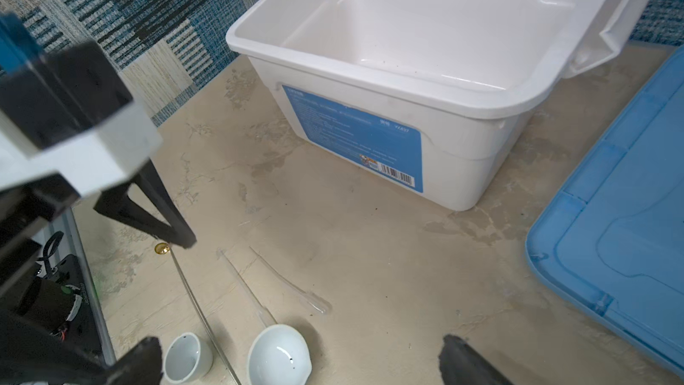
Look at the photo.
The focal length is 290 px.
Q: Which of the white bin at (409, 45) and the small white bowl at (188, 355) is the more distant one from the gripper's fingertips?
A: white bin
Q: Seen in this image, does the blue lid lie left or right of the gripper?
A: right
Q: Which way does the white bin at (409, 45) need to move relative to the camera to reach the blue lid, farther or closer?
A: closer
